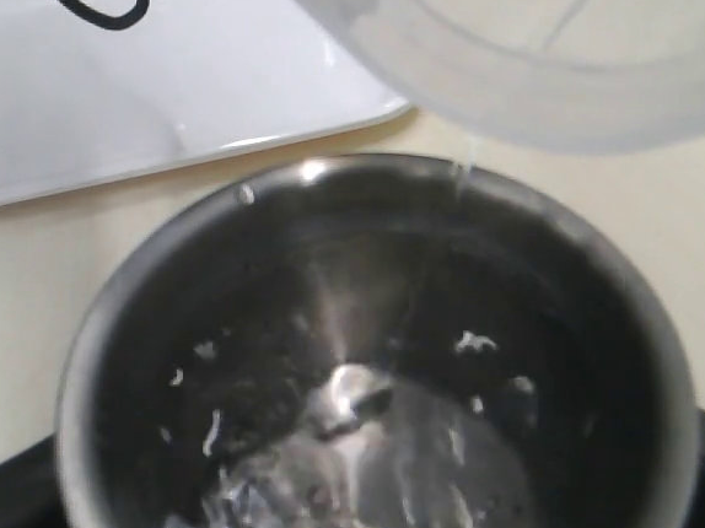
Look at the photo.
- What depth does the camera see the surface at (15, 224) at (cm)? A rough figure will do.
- Roughly 20 centimeters.
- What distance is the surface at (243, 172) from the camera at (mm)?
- 213 millimeters, roughly.
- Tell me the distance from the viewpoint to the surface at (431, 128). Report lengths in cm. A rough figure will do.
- 23 centimeters from the camera.
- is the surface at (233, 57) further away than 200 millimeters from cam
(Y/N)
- Y
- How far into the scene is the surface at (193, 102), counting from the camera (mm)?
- About 244 millimeters.
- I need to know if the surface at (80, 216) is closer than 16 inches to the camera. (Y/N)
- Y
